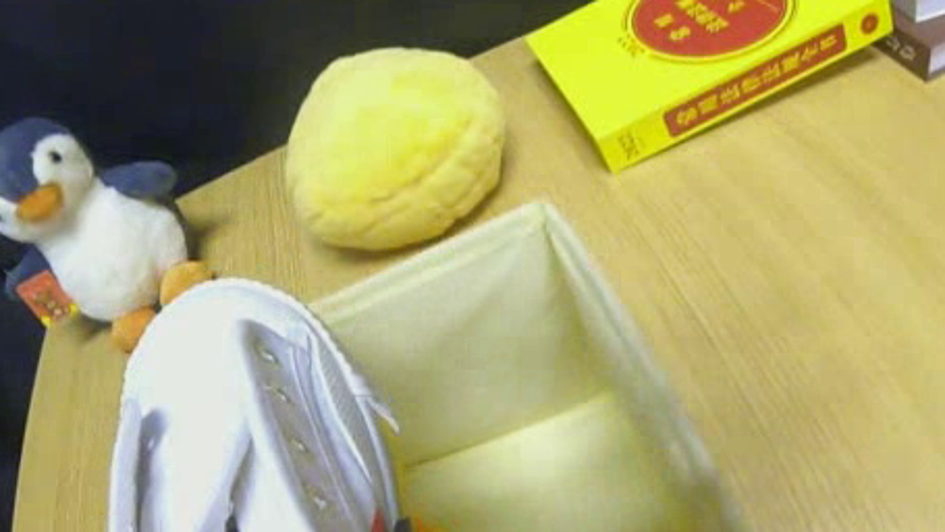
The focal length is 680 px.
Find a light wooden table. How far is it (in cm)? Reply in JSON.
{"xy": [939, 449], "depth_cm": 23.1}
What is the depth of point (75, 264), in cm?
53.6
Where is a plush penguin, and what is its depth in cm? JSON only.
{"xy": [82, 223], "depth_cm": 52.3}
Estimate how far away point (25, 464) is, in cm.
52.7
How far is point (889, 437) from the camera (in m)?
0.253
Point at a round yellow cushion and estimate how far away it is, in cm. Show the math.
Position in the image: (395, 148)
Endpoints: (285, 151), (503, 151)
Apparent size = 503 − 285 = 218 px
Real size ≈ 15.1 cm
Distance = focal length × real size ÷ apparent size = 680 × 15.1 ÷ 218 = 47.1 cm
